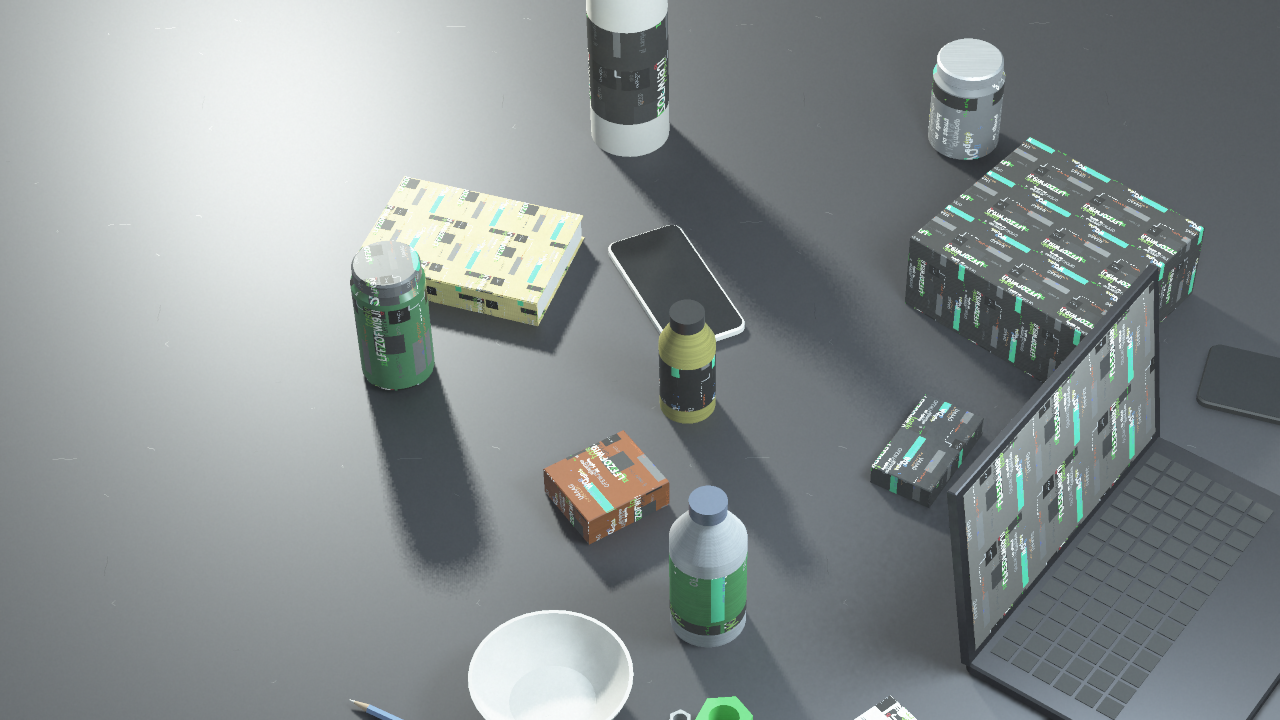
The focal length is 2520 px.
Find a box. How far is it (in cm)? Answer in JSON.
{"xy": [927, 450], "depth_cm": 212.0}
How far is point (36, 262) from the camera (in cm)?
233.3
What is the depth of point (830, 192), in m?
2.382
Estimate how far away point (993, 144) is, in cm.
240.5
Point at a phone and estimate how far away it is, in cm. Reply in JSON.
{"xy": [672, 278], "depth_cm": 229.1}
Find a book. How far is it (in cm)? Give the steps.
Location: (482, 247)
Edge pixels: (373, 227), (565, 272)
Apparent size = sqrt((565 - 373)**2 + (272 - 227)**2) = 197 px
Actual size ~ 18.4 cm
Distance from the camera = focal length * actual size / apparent size = 2520 * 18.4 / 197 = 235.4 cm
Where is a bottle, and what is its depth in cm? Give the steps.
Location: (687, 364)
Edge pixels: (659, 361), (715, 361)
Apparent size = 715 - 659 = 56 px
Actual size ~ 4.7 cm
Distance from the camera = focal length * actual size / apparent size = 2520 * 4.7 / 56 = 211.5 cm
